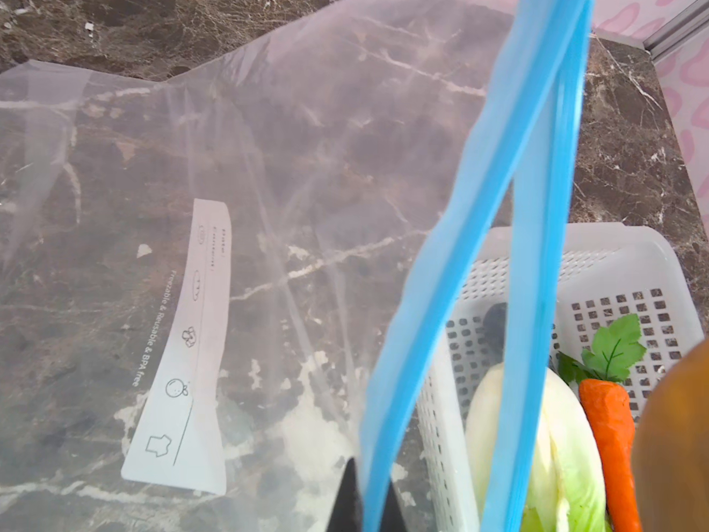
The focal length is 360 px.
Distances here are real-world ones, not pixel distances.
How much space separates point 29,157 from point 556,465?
0.41m

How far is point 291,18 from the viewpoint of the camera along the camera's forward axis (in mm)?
358

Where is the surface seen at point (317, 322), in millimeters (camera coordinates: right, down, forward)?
(-30, 44, 299)

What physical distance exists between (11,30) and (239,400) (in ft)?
0.99

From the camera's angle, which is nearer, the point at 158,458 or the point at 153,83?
the point at 158,458

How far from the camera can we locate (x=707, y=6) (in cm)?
54.9

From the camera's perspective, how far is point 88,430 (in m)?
0.23

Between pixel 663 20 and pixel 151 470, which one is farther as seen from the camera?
pixel 663 20

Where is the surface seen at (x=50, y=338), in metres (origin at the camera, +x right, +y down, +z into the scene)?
(-0.196, 0.044, 0.237)

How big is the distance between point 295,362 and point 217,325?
0.210ft

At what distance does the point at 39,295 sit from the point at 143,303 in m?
0.06

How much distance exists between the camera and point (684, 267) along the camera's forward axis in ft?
1.62

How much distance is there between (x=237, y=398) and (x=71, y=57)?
10.68 inches

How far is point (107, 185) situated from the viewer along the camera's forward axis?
0.883 ft

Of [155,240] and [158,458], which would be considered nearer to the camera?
[158,458]

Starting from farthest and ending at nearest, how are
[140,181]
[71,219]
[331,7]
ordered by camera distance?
1. [331,7]
2. [140,181]
3. [71,219]

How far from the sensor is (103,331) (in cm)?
24.8

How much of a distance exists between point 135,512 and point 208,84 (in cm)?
30.3

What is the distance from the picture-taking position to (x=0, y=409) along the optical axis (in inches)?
8.71

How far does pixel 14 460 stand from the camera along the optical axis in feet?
0.72

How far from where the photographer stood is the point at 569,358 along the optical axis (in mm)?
362

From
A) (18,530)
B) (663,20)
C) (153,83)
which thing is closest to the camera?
(18,530)

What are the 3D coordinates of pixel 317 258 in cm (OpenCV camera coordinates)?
(-3.1, -0.6, 31.1)
